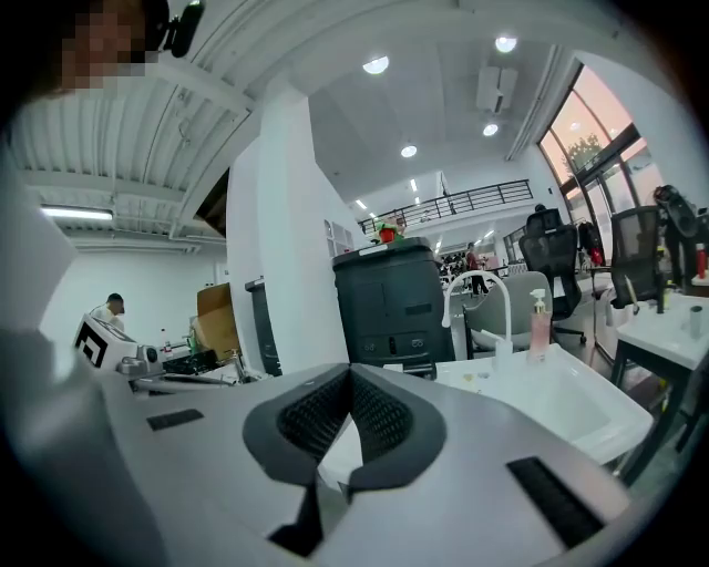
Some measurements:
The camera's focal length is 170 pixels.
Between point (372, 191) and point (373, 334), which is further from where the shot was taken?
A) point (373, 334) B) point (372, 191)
B
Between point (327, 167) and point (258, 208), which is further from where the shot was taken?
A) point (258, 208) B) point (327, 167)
B
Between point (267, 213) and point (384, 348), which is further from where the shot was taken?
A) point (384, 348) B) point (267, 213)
A
